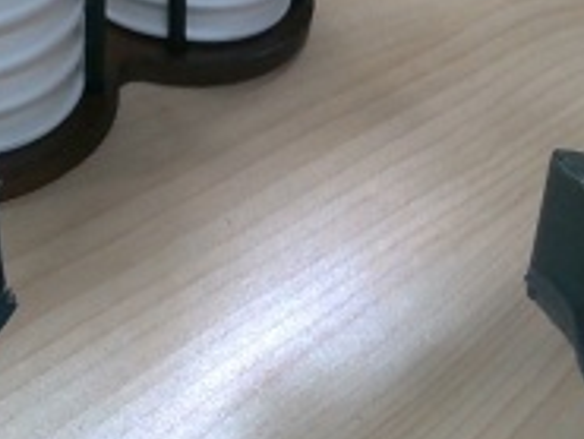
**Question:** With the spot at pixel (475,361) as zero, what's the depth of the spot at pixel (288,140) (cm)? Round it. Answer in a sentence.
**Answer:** My estimate is 5 cm.

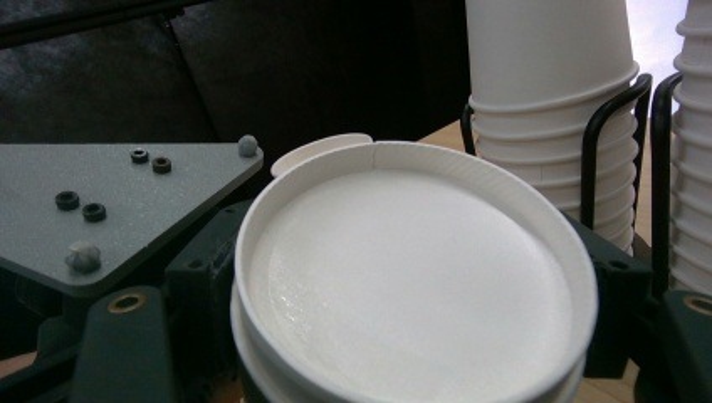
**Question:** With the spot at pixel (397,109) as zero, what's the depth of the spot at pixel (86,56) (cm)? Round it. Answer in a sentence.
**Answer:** My estimate is -50 cm.

